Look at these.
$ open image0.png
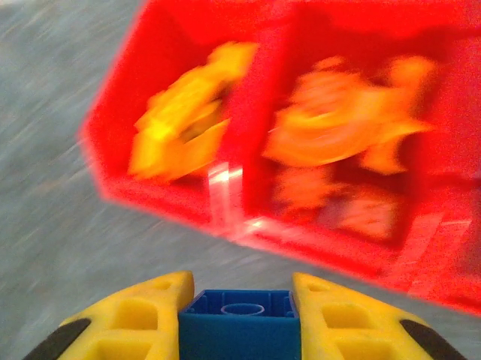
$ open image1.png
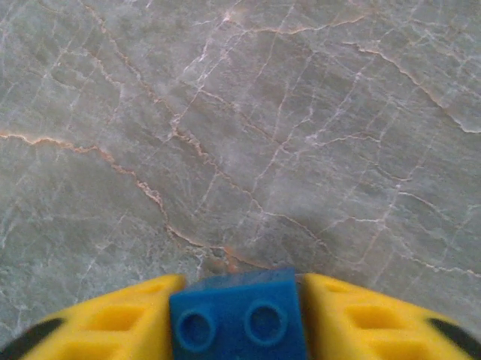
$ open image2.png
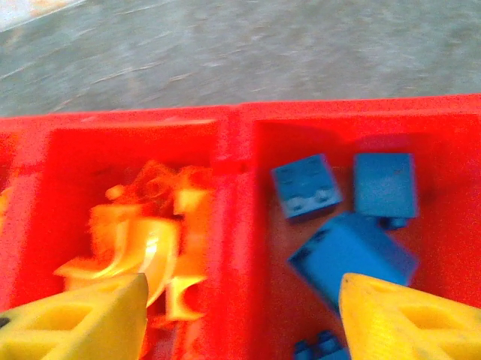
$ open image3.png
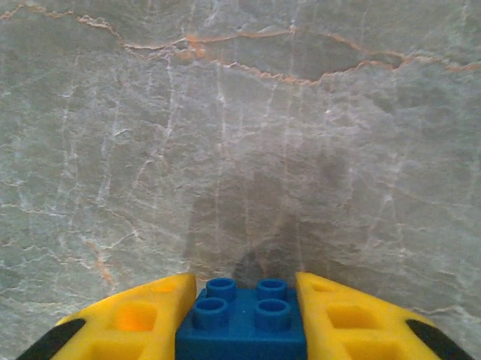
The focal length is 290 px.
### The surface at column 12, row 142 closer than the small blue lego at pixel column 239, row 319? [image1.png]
No.

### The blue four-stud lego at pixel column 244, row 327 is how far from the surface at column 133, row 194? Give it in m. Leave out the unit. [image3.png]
0.062

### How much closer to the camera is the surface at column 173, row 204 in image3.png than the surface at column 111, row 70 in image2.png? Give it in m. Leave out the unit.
0.172

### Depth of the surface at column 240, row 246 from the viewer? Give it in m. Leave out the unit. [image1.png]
0.111

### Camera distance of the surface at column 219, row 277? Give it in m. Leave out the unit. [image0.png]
0.235

